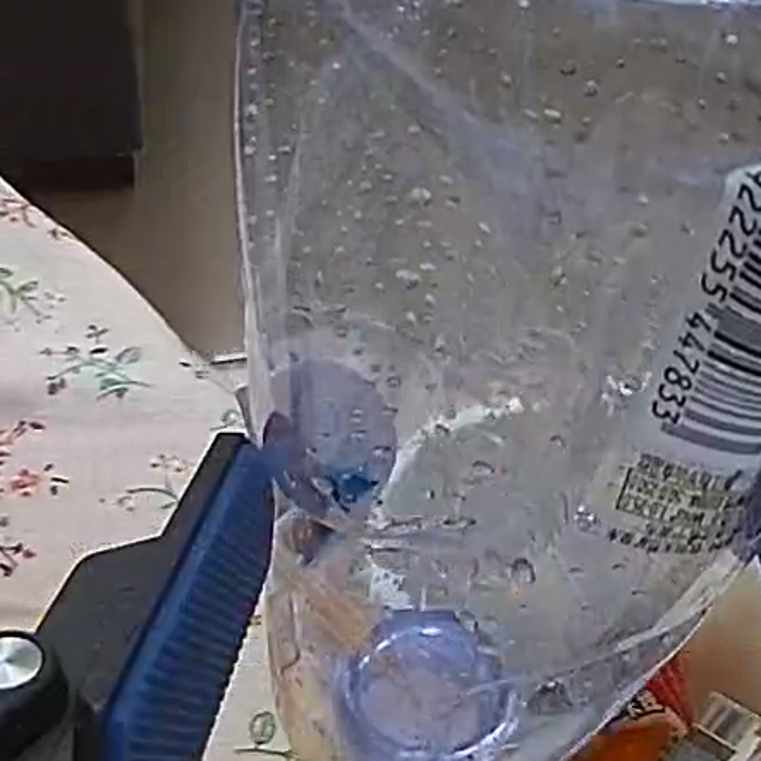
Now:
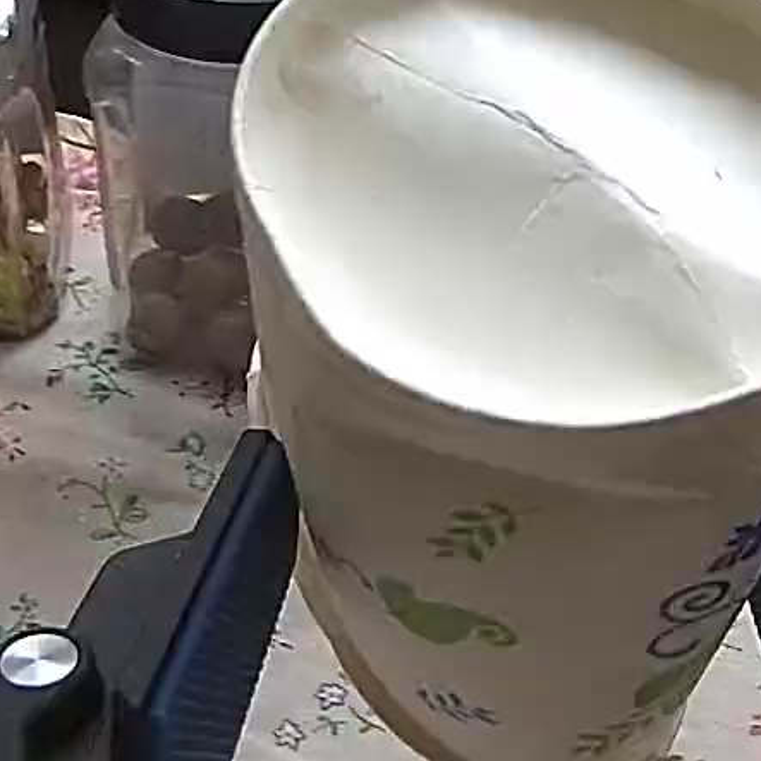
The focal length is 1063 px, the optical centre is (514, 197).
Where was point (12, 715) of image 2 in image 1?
on the gripper
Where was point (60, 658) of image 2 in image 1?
on the gripper
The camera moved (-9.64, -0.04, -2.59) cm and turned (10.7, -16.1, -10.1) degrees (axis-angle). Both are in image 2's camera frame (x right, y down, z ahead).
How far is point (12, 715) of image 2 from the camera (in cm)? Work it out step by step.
Match in image 1: it moves with the camera, so can't triangulate
Estimated depth: about 6.5 cm
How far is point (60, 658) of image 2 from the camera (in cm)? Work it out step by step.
Match in image 1: it moves with the camera, so can't triangulate
Estimated depth: about 7.2 cm
